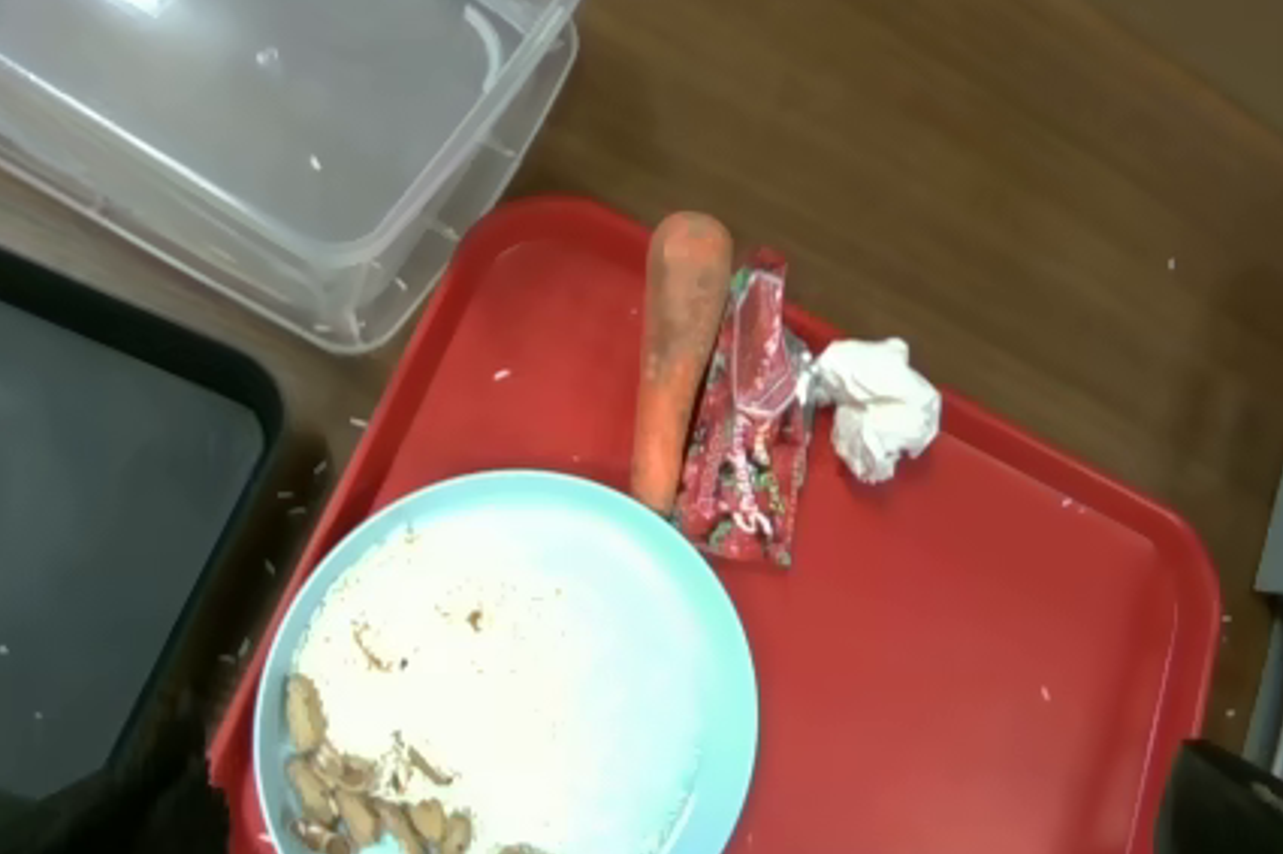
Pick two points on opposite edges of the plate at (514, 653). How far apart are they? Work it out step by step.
Real size ~ 18.4 cm
Edge pixels: (255, 728), (756, 728)
Size in pixels = 756 - 255 = 501 px
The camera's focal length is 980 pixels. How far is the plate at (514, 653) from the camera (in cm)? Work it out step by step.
Depth = focal length * real size / size in pixels = 980 * 18.4 / 501 = 36.0 cm
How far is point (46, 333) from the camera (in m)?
0.344
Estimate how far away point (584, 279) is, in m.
0.421
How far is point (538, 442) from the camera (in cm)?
40.1
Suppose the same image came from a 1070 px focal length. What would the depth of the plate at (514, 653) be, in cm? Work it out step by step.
Depth = focal length * real size / size in pixels = 1070 * 18.4 / 501 = 39.3 cm
